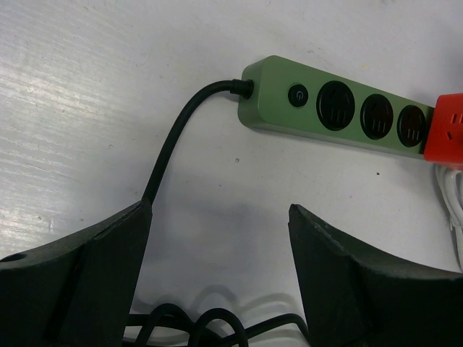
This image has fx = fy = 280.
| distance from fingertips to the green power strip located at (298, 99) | 9.9 centimeters |
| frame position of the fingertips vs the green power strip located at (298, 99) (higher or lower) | lower |
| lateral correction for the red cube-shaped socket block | 18.6 centimeters to the right |
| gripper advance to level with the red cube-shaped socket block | 9.2 centimeters |
